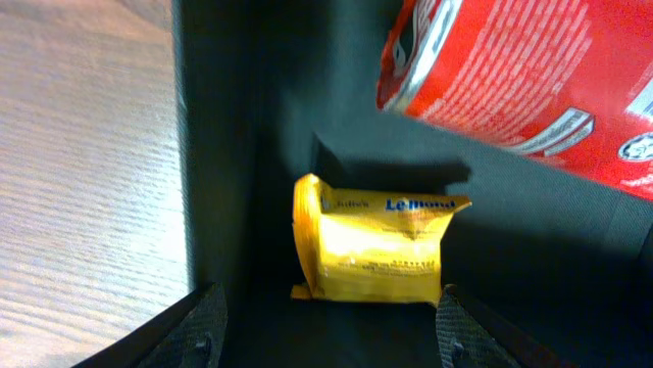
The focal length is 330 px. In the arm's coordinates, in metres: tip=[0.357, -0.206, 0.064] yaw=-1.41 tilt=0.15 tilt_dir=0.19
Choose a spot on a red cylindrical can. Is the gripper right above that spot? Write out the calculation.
Red cylindrical can: at (522, 73)
Spot straight below the gripper: (327, 232)
Offset right in the image ≈ 0.047 m
Offset up in the image ≈ 0.062 m
Image right, in the arm's axes = (cos(yaw), sin(yaw)) = (cos(-1.41), sin(-1.41)) = (0.160, -0.987)
Image up, in the arm's axes = (-sin(yaw), cos(yaw)) = (0.987, 0.160)
Move = offset right × image right + offset up × image up = 0.047 × (0.160, -0.987) + 0.062 × (0.987, 0.160) = (0.069, -0.036) m
New position = tip + move = (0.357, -0.206) + (0.069, -0.036) = (0.426, -0.242) m
Distance to move = √(0.069² + (-0.036)²) = 0.078 m
Lined up (within 0.02 m)? 0.078 ≥ 0.02, so no
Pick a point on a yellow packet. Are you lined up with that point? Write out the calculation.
Yellow packet: at (368, 233)
Spot straight below the gripper: (327, 232)
Offset right in the image ≈ 0.017 m
Offset up in the image ≈ -0.001 m
Image right, in the arm's axes = (cos(yaw), sin(yaw)) = (cos(-1.41), sin(-1.41)) = (0.160, -0.987)
Image up, in the arm's axes = (-sin(yaw), cos(yaw)) = (0.987, 0.160)
Move = offset right × image right + offset up × image up = 0.017 × (0.160, -0.987) + (-0.001) × (0.987, 0.160) = (0.002, -0.017) m
New position = tip + move = (0.357, -0.206) + (0.002, -0.017) = (0.359, -0.223) m
Distance to move = √(0.002² + (-0.017)²) = 0.017 m
Lined up (within 0.02 m)? 0.017 < 0.02, so yes
